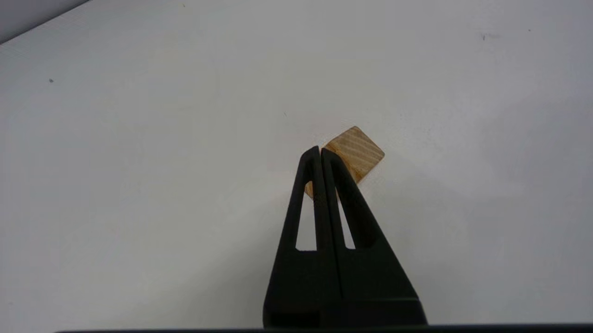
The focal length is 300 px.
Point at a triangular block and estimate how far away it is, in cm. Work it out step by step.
Location: (356, 151)
Opposite edges: (338, 135), (371, 169)
Apparent span = sqrt((371 - 338)^2 + (169 - 135)^2) = 47 px
Real span: about 2.8 cm
Depth = focal length * real span / apparent span = 300 * 2.8 / 47 = 17.9 cm
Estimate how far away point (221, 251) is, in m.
0.169
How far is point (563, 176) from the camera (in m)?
0.168
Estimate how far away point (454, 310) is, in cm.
15.8
